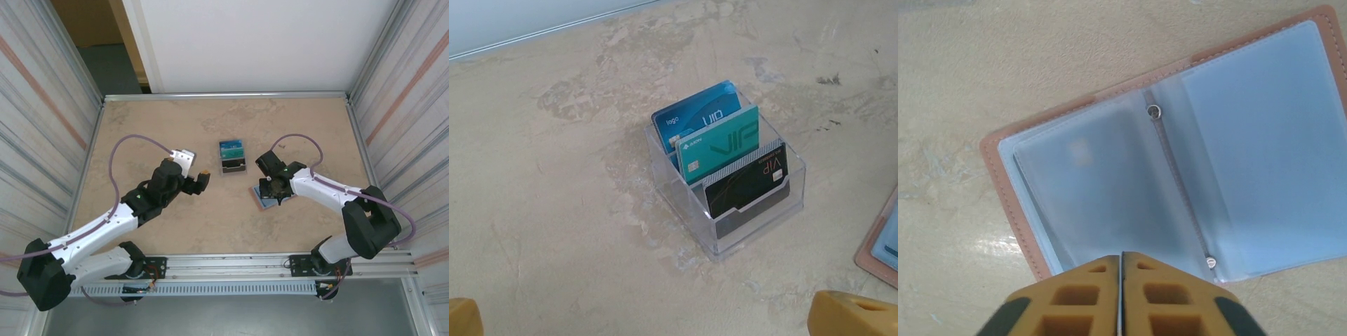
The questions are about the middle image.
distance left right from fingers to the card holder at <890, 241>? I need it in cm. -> right 20.8 cm
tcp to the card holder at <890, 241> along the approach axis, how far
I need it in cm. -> roughly 15.8 cm
